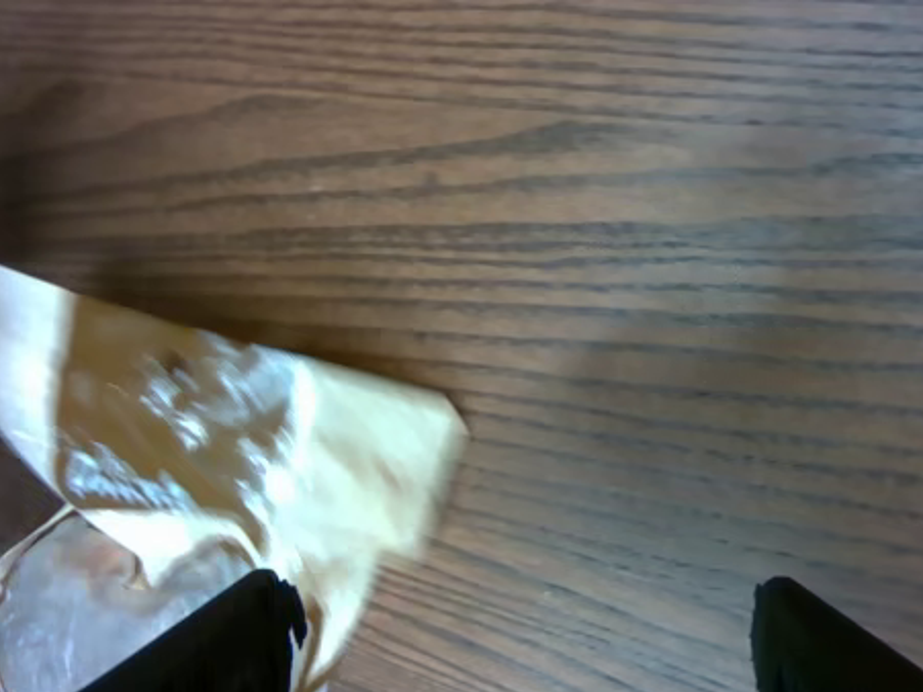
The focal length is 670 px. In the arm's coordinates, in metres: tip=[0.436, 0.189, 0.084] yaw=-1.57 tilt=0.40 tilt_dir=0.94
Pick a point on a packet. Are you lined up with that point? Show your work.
Packet: at (232, 457)
Where the gripper would land: (649, 435)
Gap right in the picture: about -0.121 m
Gap up in the picture: about -0.014 m
Picture right, in the arm's axes = (cos(yaw), sin(yaw)) = (cos(-1.57), sin(-1.57)) = (0.001, -1.000)
Picture up, in the arm's axes = (-sin(yaw), cos(yaw)) = (1.000, 0.001)
Move = gap right * picture right + gap up * picture up = -0.121 * (0.001, -1.000) + (-0.014) * (1.000, 0.001) = (-0.014, 0.121) m
Goal = tip + move = (0.436, 0.189) + (-0.014, 0.121) = (0.422, 0.310) m
Distance to move = sqrt((-0.014)^2 + 0.121^2) = 0.122 m
Lined up (within 0.02 m)? 0.122 >= 0.02, so no
